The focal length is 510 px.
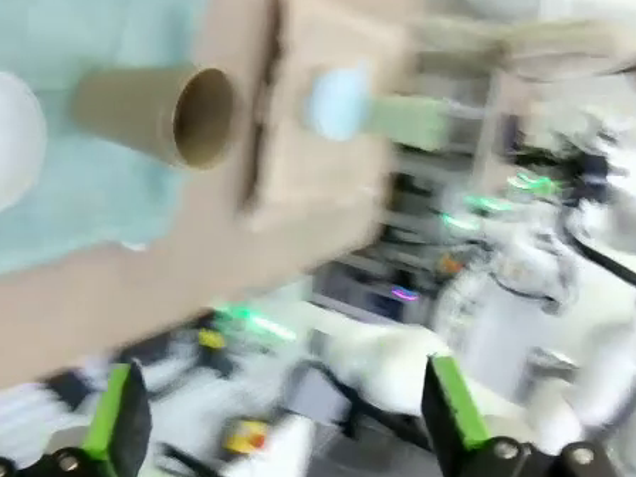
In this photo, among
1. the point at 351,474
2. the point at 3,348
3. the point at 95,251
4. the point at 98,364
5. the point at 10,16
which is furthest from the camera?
the point at 351,474

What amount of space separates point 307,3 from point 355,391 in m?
0.696

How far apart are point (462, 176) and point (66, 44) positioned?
2191mm

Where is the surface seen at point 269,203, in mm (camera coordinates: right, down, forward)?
(-76, -54, 798)

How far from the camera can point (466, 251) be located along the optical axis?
8.236ft

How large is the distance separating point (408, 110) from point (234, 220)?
0.339 metres

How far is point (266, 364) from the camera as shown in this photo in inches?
45.24

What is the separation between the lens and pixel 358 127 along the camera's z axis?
910 millimetres

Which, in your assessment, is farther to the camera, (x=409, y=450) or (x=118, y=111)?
(x=409, y=450)

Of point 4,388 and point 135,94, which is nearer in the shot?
point 135,94

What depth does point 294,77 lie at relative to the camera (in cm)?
74.2

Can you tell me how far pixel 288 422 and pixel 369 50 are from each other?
3.134ft

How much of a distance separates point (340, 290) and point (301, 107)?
8.819 feet

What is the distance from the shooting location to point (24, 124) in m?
0.375

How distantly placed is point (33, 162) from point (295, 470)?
1276 mm

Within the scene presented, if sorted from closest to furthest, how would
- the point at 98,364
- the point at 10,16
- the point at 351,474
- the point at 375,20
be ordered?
the point at 10,16, the point at 98,364, the point at 375,20, the point at 351,474

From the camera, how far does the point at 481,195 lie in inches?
85.13

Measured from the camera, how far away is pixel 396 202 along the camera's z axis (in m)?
2.757

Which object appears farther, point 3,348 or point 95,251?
point 95,251

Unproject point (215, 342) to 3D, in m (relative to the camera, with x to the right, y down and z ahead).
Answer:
(-0.195, 0.198, 0.950)

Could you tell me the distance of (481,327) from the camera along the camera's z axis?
2453mm

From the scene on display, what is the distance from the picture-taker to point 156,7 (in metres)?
0.497

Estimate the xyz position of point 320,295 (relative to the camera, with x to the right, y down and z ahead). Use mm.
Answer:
(13, 352, 3135)
